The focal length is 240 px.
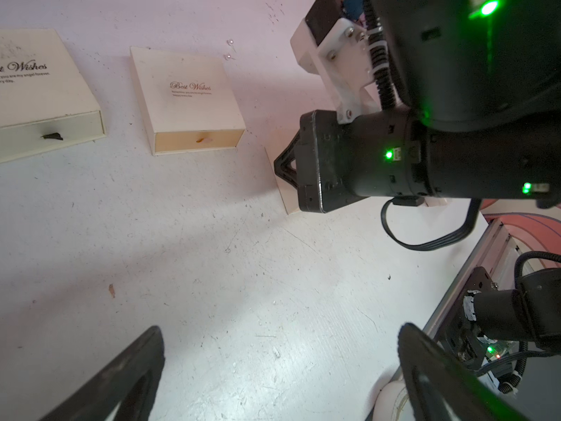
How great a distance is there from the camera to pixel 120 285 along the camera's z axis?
0.598 ft

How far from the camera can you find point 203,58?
0.842 feet

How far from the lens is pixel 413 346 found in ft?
0.28

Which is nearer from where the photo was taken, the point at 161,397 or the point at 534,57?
the point at 534,57

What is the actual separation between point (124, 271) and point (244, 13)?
1.328 feet

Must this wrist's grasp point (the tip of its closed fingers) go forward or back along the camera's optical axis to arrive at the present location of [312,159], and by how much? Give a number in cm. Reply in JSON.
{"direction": "forward", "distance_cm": 7.1}

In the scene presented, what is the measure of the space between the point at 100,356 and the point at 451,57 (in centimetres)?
25.3

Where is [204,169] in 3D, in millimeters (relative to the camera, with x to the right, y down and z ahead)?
(-81, -41, 250)

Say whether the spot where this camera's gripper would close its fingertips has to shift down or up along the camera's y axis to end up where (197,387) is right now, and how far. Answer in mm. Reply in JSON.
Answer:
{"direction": "down", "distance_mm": 79}

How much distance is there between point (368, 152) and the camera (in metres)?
0.16

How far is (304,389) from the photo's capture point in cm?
22.0

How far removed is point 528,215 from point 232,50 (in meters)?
0.68

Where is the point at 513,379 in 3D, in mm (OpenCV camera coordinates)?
(346, 234, 356)

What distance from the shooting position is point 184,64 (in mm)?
242

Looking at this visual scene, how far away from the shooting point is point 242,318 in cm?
21.6

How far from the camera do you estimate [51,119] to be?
16.8 cm

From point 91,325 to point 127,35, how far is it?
11.10 inches

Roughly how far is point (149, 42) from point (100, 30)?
0.153ft

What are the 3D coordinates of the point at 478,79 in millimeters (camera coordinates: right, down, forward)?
(75, -47, 89)

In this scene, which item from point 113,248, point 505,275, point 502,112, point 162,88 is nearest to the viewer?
point 502,112

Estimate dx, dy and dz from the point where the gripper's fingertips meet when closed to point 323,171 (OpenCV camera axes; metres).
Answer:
(0.032, -0.075, 0.071)

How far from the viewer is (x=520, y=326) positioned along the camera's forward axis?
309 mm

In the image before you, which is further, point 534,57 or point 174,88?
point 174,88

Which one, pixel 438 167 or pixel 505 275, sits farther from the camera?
pixel 505 275

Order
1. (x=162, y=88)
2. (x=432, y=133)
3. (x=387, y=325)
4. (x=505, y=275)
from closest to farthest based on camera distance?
(x=432, y=133) < (x=162, y=88) < (x=387, y=325) < (x=505, y=275)

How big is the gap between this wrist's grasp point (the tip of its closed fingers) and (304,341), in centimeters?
16.0

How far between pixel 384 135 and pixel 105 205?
0.732 feet
